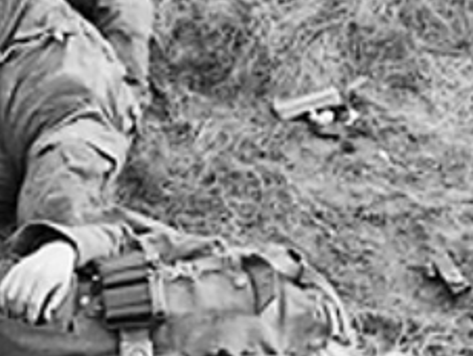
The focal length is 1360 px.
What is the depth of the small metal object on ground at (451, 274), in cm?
414.8
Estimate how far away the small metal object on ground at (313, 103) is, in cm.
484.4
